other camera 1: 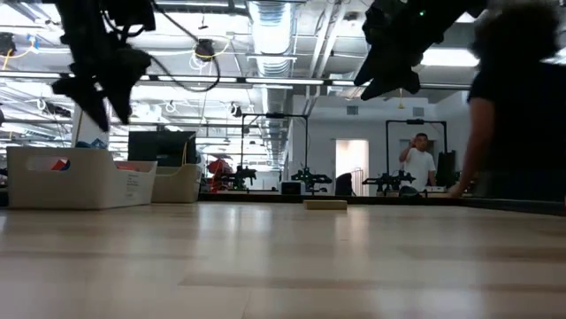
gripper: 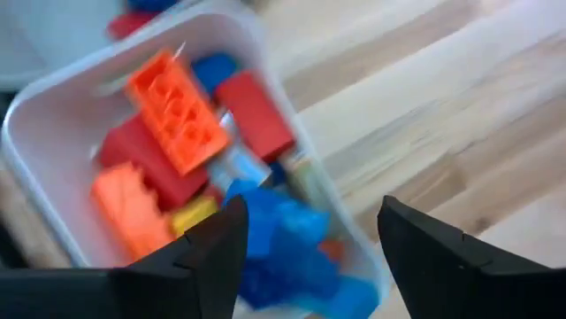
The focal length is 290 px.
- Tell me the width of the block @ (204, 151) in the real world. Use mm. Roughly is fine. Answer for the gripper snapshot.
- 38 mm
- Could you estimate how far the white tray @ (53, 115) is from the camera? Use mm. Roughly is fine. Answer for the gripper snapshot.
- 153 mm
